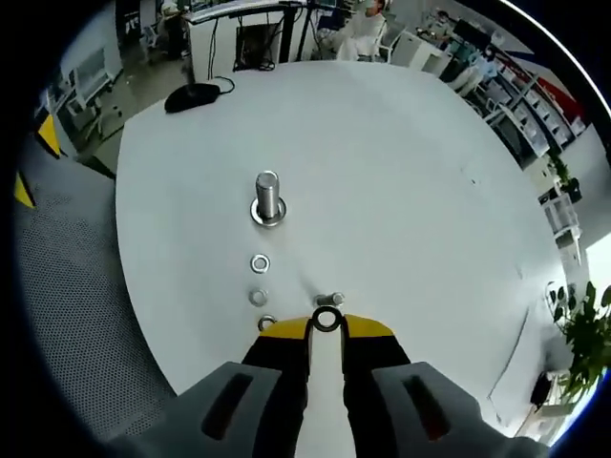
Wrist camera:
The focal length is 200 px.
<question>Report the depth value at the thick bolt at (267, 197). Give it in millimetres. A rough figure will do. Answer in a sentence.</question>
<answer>I'd say 162 mm.</answer>
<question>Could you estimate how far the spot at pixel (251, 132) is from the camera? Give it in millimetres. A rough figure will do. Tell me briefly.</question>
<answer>About 256 mm from the camera.</answer>
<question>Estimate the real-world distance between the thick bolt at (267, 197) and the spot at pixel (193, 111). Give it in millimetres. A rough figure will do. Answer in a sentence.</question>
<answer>The distance is about 274 mm.</answer>
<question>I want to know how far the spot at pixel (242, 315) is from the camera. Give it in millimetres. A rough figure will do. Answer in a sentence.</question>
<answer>The depth is 167 mm.</answer>
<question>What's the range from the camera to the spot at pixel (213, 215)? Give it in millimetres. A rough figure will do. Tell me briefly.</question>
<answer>Roughly 200 mm from the viewpoint.</answer>
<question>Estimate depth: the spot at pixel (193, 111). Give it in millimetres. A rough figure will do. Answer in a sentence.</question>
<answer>I'd estimate 261 mm.</answer>
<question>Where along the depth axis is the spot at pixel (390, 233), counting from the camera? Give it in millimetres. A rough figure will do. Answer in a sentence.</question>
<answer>The camera is 231 mm from the spot at pixel (390, 233).</answer>
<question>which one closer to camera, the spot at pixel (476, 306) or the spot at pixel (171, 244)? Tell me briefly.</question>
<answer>The spot at pixel (171, 244).</answer>
